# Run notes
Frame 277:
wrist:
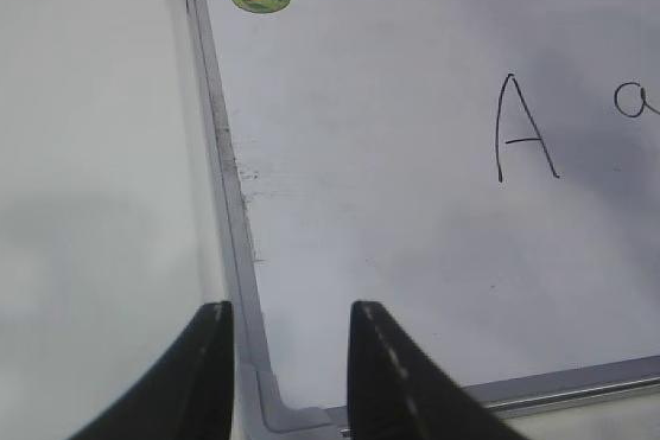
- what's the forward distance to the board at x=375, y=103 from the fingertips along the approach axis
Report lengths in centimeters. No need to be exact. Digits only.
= 35
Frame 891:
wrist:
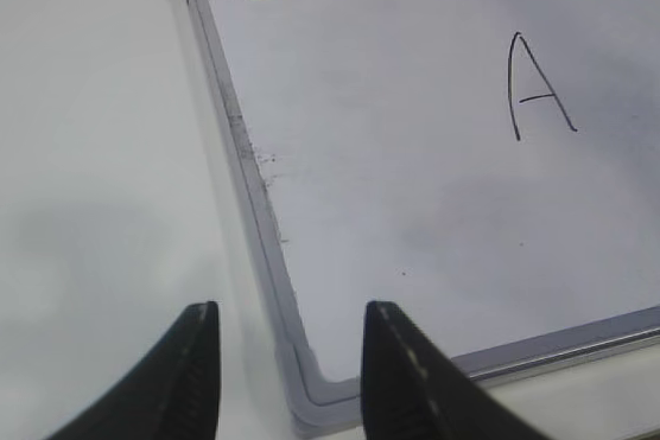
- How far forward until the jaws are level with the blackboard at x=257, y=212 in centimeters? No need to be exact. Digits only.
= 25
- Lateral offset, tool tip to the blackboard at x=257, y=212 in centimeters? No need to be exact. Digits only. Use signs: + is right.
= -2
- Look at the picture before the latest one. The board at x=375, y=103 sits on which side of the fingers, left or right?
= right
